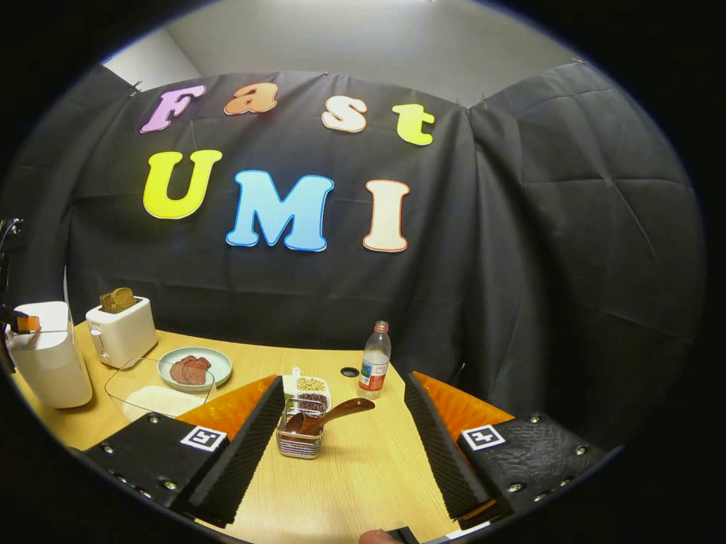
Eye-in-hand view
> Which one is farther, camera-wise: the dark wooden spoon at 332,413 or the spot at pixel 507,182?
spot at pixel 507,182
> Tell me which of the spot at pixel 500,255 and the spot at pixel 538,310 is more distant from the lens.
spot at pixel 500,255
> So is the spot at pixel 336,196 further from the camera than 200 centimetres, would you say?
No
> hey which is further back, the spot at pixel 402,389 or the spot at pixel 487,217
spot at pixel 487,217
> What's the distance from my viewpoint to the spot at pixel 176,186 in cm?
69.8
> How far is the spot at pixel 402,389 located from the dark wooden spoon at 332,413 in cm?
33.3
